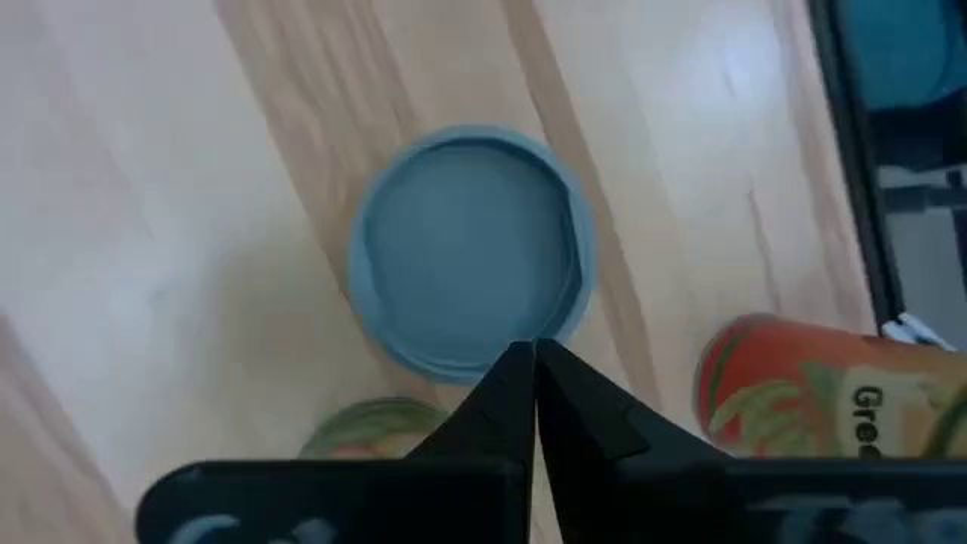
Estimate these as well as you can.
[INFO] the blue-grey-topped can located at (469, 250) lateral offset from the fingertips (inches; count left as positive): 0.7
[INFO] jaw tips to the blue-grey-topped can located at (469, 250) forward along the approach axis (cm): 7.1
